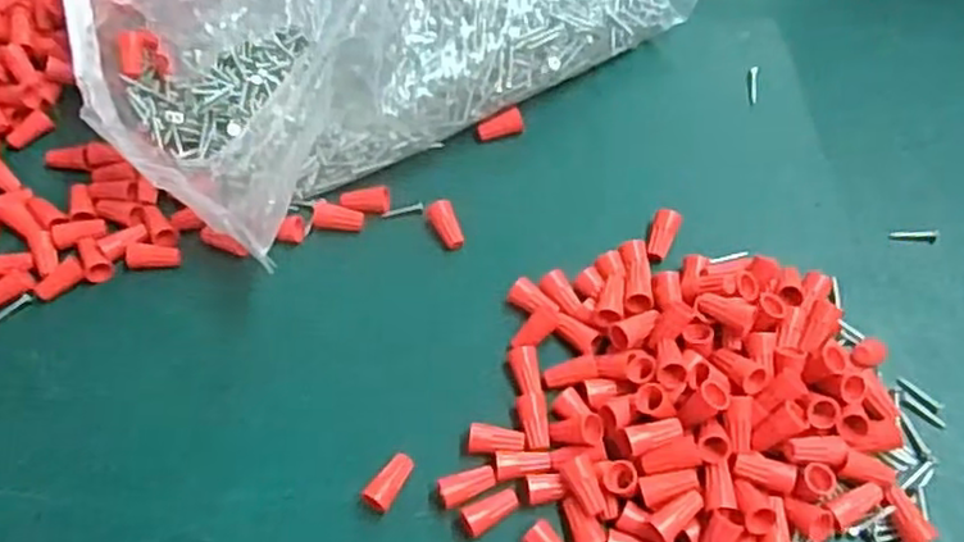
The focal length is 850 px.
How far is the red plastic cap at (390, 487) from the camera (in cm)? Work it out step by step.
Endpoints: (406, 454), (369, 510)
Physical size ~ 2.7 cm
Size in pixels = sqrt((406 - 369)**2 + (510 - 454)**2) = 67 px
Depth = focal length * physical size / size in pixels = 850 * 2.7 / 67 = 34.3 cm
